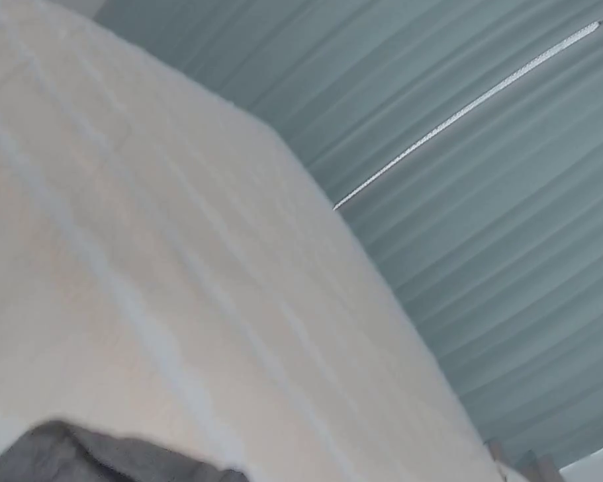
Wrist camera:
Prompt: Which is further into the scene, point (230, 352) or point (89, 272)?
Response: point (230, 352)

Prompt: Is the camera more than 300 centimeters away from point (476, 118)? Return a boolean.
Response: False

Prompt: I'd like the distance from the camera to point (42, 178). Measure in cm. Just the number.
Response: 14.7

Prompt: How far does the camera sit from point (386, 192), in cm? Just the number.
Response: 138.8

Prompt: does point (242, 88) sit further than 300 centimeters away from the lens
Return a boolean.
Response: False

